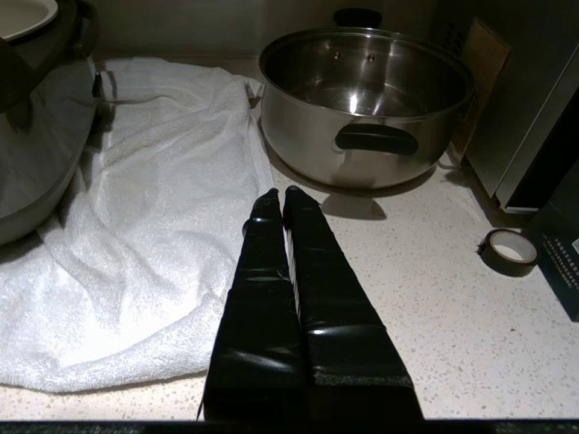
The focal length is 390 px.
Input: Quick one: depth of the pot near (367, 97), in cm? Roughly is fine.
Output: Around 56 centimetres.
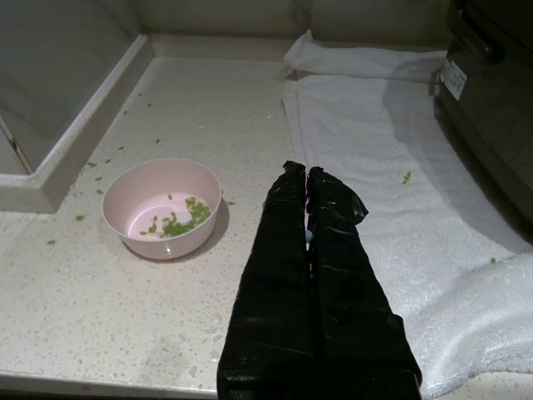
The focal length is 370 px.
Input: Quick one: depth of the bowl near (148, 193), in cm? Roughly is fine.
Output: Around 42 centimetres.
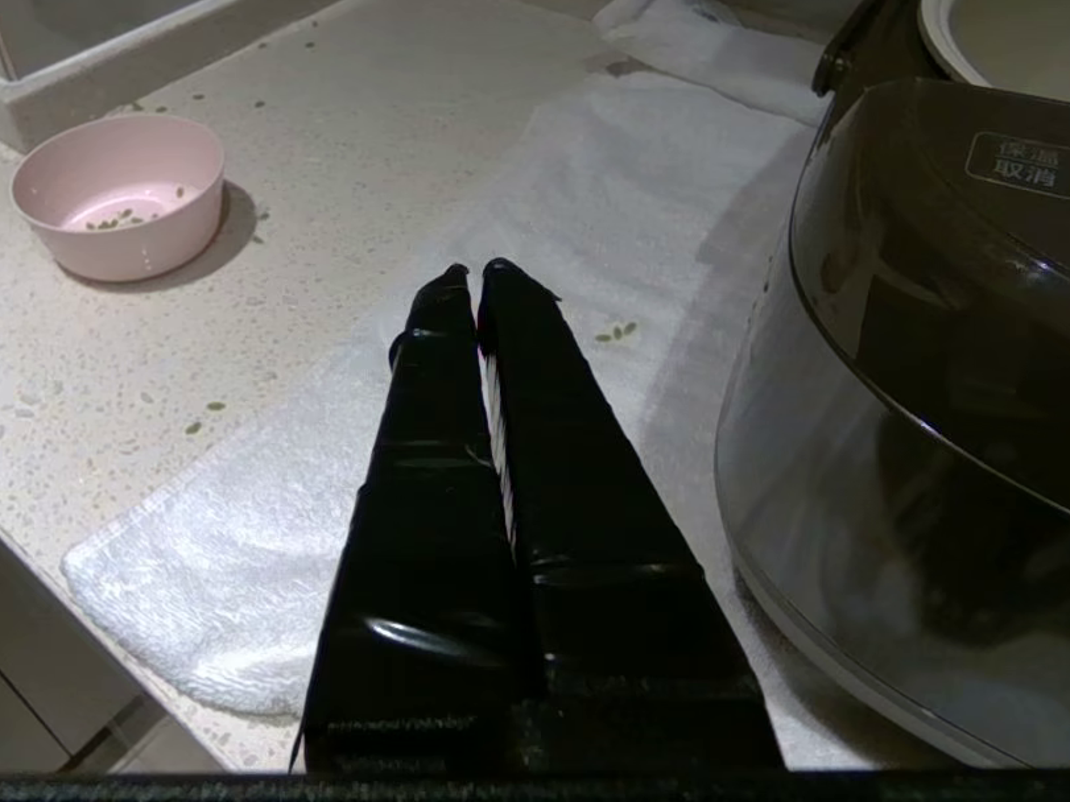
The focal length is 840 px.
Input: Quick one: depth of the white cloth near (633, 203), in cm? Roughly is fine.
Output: Around 51 centimetres.
